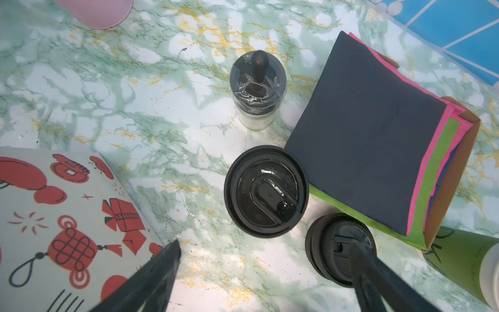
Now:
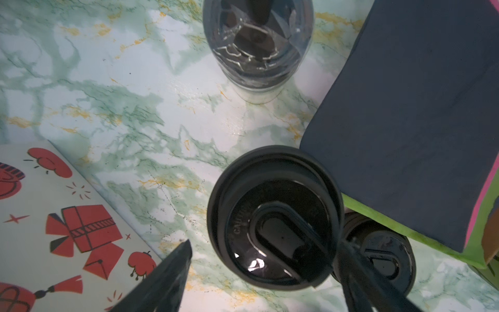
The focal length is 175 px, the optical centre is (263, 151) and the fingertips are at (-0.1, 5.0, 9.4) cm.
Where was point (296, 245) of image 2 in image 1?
[278, 201]
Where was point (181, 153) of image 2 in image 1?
[197, 165]
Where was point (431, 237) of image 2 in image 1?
[381, 222]
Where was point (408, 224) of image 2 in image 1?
[363, 212]
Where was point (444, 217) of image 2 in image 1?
[389, 208]
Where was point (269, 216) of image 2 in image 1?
[262, 181]
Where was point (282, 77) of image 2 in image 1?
[270, 108]
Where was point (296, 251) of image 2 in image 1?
[278, 204]
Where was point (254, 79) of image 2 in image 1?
[254, 108]
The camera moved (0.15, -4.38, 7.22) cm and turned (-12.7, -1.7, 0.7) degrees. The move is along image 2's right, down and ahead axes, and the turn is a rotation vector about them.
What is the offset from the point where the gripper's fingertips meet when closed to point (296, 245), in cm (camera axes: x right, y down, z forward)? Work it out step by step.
Match in image 1: (278, 201)
Lens distortion: small
Corrected for the turn = (278, 201) rotated by (12.7, 1.7, -0.7) degrees = (283, 161)
Parallax in y = 161 - 245 = -84 px
Pixels from centre = 161 - 151 = 10 px
Depth = (focal length * move down - pixels from centre * move ahead) / parallax = (175 * (-4.38) - 10 * 7.22) / (-84) = (-766.5 - 72.2) / (-84) = -838.7 / (-84) = 10.0 cm
Right of the camera ~ 1.9 cm
Down from the camera ~ 5.1 cm
Offset = (right, down, depth) - fingertips = (1.9, 5.1, 10.0) - (-0.1, 5.0, 9.4) = (2.0, 0.1, 0.6) cm
Is that point where the fingertips would close? maybe
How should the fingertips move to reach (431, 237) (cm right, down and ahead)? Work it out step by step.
Match in image 1: (381, 222)
Lens distortion: small
Corrected for the turn = (381, 222) rotated by (12.7, 1.7, -0.7) degrees = (382, 179)
Parallax in y = 179 - 237 = -58 px
Pixels from centre = 179 - 151 = 28 px
Depth = (focal length * move down - pixels from centre * move ahead) / parallax = (175 * (-4.38) - 28 * 7.22) / (-58) = (-766.5 - 202.16) / (-58) = -968.66 / (-58) = 16.7 cm
Right of the camera ~ 16.1 cm
Down from the camera ~ 7.8 cm
Offset = (right, down, depth) - fingertips = (16.1, 7.8, 16.7) - (-0.1, 5.0, 9.4) = (16.2, 2.8, 7.3) cm
Is that point where the fingertips would close? no
